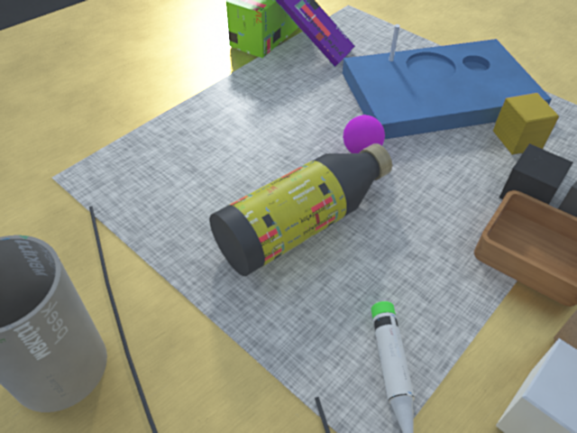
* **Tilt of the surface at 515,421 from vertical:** 0 degrees
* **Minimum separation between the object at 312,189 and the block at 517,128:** 14cm
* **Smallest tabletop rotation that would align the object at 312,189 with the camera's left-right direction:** 37 degrees
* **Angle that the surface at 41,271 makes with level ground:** 90 degrees
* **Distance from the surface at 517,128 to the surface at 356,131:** 16cm
